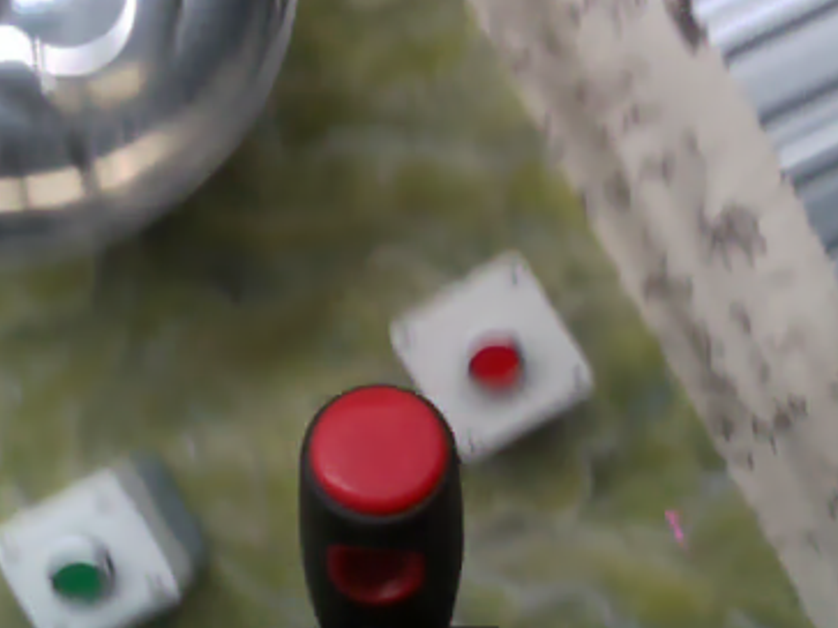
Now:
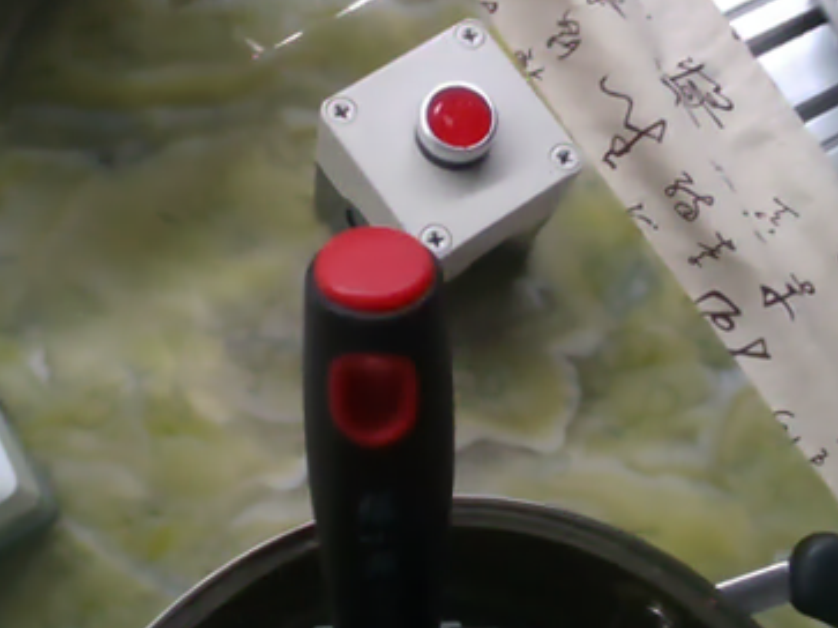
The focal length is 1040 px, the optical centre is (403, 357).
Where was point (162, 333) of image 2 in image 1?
[279, 427]
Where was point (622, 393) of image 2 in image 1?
[627, 488]
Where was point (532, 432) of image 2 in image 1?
[552, 509]
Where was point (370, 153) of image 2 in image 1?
[427, 372]
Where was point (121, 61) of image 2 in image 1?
[246, 199]
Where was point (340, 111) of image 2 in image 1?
[405, 342]
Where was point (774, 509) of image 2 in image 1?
[735, 579]
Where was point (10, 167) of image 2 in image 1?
[165, 293]
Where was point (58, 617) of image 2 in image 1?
[212, 621]
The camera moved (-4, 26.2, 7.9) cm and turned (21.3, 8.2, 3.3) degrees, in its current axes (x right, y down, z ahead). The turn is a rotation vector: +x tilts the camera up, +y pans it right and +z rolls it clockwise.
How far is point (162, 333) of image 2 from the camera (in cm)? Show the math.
In image 1: (279, 427)
Lens distortion: small
With the camera's turn undone = (279, 427) rotated by (-21.3, -8.2, -3.3) degrees = (118, 868)
Disparity in y = 868 - 333 = 535 px
Pixels from centre = 868 - 357 = 511 px
Depth = (focal length * move down - pixels from centre * move ahead) / disparity = (1040 * 26.2 - 511 * 7.9) / 535 = (27248 - 4036.9) / 535 = 23211.1 / 535 = 43.4 cm
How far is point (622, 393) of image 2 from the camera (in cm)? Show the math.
In image 1: (627, 488)
Lens distortion: small
With the camera's turn undone = (627, 488) rotated by (-21.3, -8.2, -3.3) degrees = (511, 902)
Disparity in y = 902 - 393 = 509 px
Pixels from centre = 902 - 357 = 545 px
Depth = (focal length * move down - pixels from centre * move ahead) / disparity = (1040 * 26.2 - 545 * 7.9) / 509 = (27248 - 4305.5) / 509 = 22942.5 / 509 = 45.1 cm
